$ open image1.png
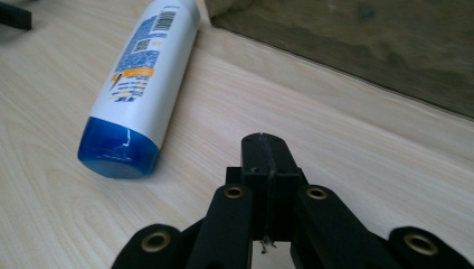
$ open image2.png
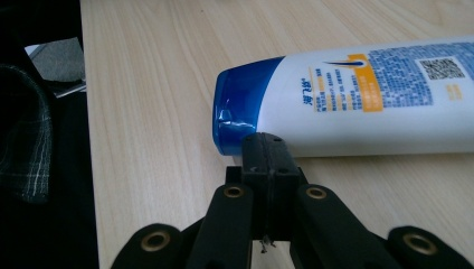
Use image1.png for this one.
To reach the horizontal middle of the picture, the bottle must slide right.
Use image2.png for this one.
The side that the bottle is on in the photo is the right.
